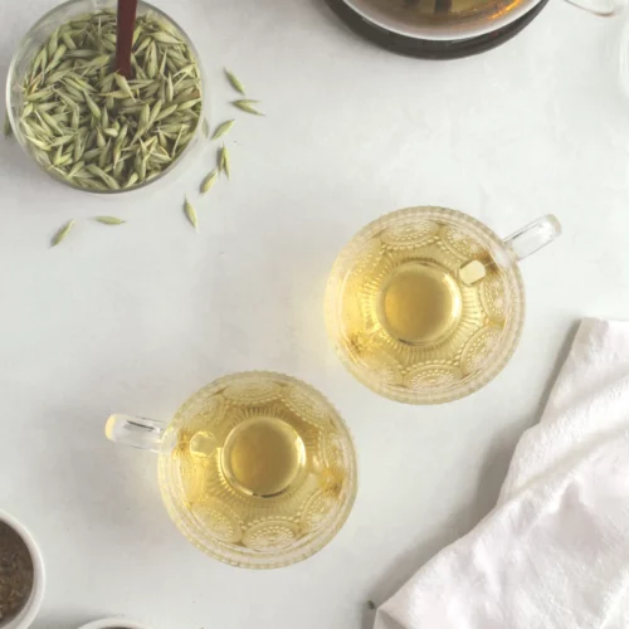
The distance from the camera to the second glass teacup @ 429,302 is 64 centimetres.
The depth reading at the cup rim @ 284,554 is 62 centimetres.
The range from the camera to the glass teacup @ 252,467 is 63 centimetres.
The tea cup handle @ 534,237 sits 61 centimetres from the camera.
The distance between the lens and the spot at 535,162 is 65 centimetres.
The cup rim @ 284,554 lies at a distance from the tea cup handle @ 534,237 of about 18 centimetres.
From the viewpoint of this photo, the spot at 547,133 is 65 centimetres away.
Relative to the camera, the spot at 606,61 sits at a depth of 65 centimetres.
